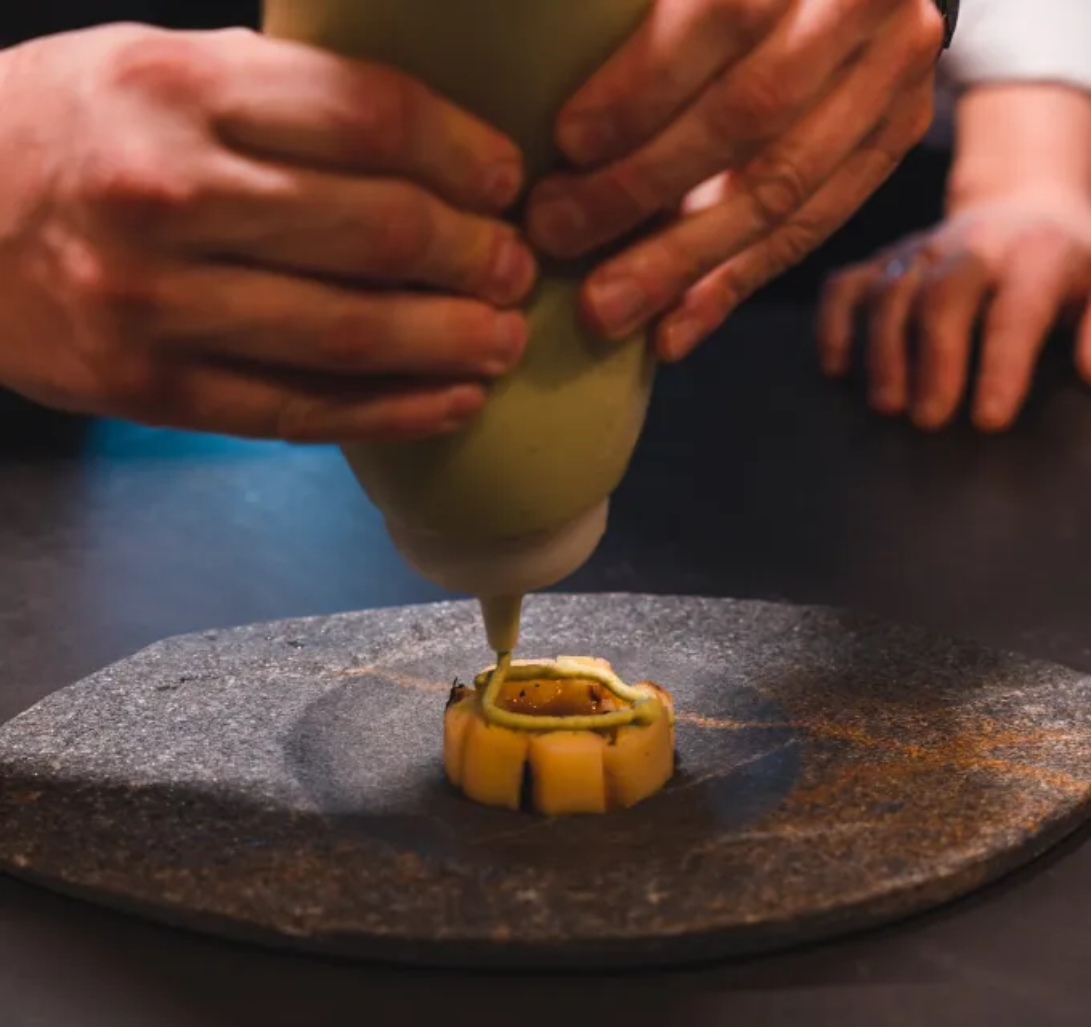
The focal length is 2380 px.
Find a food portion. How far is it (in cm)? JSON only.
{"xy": [557, 737], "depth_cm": 52.3}
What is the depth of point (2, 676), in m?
0.620
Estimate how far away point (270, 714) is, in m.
0.573
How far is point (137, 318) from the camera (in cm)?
46.2
